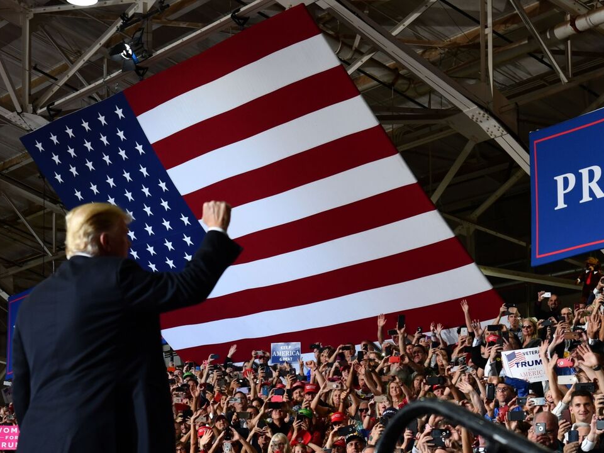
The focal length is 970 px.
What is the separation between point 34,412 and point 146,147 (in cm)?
924

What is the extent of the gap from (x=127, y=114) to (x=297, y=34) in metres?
2.76

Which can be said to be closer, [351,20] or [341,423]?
[341,423]

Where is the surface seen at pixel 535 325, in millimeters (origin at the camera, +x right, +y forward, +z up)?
(1795, 7389, -763)

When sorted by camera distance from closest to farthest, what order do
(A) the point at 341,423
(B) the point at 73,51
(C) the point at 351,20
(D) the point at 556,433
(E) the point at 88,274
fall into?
(E) the point at 88,274, (D) the point at 556,433, (A) the point at 341,423, (C) the point at 351,20, (B) the point at 73,51

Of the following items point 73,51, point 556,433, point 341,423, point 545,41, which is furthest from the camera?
point 73,51

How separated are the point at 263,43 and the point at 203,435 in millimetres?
3854

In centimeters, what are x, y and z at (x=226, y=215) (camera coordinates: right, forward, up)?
(-17, 222, 3)

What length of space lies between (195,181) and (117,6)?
8.47ft

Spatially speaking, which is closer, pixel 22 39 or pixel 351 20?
pixel 351 20

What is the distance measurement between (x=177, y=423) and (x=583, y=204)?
4.11 m

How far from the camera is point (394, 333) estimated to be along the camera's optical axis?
9425 mm

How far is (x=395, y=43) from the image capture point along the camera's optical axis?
30.1ft

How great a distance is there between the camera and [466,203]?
1749 cm

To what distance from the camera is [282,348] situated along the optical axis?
1043 centimetres

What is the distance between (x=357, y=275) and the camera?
10176 mm

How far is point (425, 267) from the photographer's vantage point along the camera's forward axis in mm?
9767

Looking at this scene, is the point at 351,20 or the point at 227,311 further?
the point at 227,311

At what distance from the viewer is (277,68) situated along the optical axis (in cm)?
959

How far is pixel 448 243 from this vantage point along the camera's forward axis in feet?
31.3

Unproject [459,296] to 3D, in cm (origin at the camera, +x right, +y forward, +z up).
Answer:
(160, 975, -71)

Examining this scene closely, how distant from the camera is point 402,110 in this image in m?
11.0

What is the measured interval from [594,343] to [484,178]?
10864 millimetres
